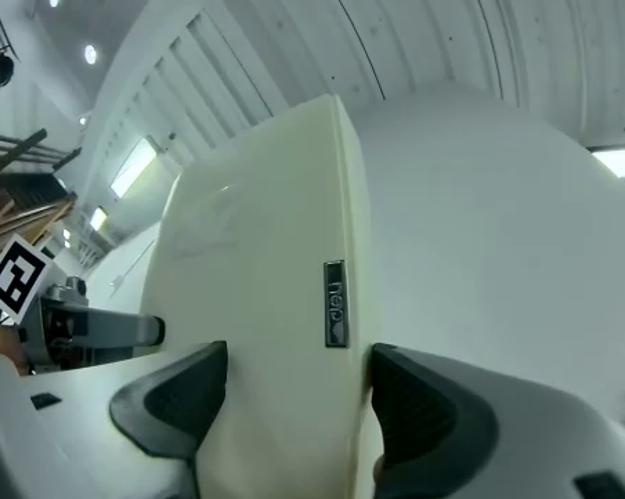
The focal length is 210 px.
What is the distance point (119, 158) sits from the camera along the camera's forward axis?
6.488 ft

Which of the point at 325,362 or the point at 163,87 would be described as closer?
the point at 325,362

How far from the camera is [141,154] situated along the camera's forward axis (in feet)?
4.598

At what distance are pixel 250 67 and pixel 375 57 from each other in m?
0.779

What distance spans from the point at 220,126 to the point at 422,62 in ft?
5.253

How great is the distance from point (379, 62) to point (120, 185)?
2.830 m

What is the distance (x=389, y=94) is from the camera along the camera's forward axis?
1.142 metres

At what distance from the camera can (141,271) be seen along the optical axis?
995mm

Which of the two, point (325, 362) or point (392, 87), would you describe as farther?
point (392, 87)

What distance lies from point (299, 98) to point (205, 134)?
954mm

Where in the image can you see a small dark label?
(333,306)

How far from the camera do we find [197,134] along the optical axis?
1594mm

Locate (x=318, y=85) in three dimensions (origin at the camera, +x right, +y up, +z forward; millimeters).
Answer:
(60, 1108, 1174)

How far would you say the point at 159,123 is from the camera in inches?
61.14

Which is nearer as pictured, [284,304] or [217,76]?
[284,304]

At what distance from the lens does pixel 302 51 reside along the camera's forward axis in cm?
102.5

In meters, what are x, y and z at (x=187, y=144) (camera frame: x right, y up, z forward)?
(-1.215, 1.019, 1.681)

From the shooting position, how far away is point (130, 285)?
946 millimetres
